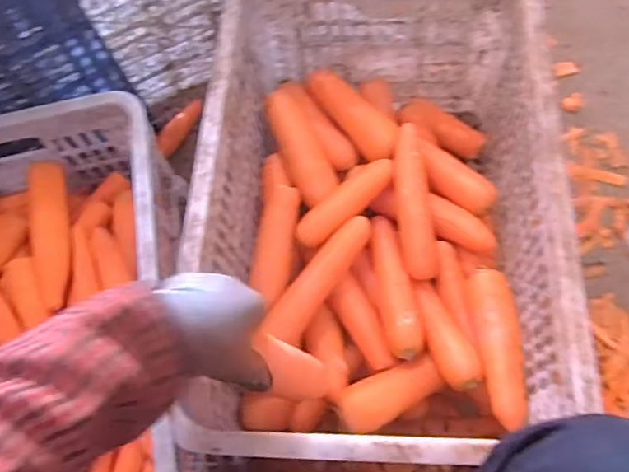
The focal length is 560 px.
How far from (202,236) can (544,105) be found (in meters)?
0.366

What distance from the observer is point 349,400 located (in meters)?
0.601

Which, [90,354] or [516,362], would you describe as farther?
[516,362]

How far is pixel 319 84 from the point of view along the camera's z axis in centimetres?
74.7

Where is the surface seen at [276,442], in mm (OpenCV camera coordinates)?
(-30, 166, 464)

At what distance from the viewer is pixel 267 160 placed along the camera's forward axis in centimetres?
75.1

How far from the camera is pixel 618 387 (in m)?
0.689

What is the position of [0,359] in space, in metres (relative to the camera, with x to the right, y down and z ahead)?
(-0.167, 0.065, 0.311)

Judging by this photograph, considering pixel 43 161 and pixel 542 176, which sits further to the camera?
pixel 43 161

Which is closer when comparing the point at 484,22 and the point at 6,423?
the point at 6,423

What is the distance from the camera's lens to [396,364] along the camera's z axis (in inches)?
24.95

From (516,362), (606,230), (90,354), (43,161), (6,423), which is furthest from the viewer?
(606,230)

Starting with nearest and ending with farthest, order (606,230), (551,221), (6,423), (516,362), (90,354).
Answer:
(6,423) → (90,354) → (551,221) → (516,362) → (606,230)

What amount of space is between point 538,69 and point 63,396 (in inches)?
20.42

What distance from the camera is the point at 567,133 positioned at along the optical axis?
0.835 meters

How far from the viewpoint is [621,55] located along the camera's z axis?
0.872 metres

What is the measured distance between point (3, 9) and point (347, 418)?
1.869ft

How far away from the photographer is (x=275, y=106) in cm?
73.2

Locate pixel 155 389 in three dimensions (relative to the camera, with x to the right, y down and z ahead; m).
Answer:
(-0.095, 0.091, 0.346)

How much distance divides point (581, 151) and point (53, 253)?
743mm

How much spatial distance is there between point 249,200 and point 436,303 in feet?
0.843

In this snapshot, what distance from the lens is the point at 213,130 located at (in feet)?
1.896

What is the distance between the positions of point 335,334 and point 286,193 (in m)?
0.181
